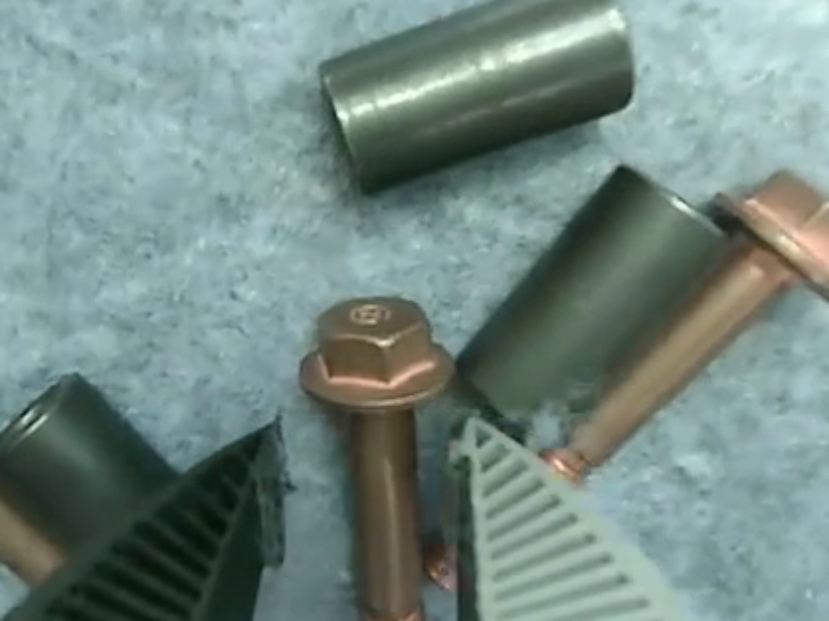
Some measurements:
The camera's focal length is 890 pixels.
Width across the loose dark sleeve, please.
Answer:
1.7 cm.
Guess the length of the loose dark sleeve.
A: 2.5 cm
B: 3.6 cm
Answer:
B
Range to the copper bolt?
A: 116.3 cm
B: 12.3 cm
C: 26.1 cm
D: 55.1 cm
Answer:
B
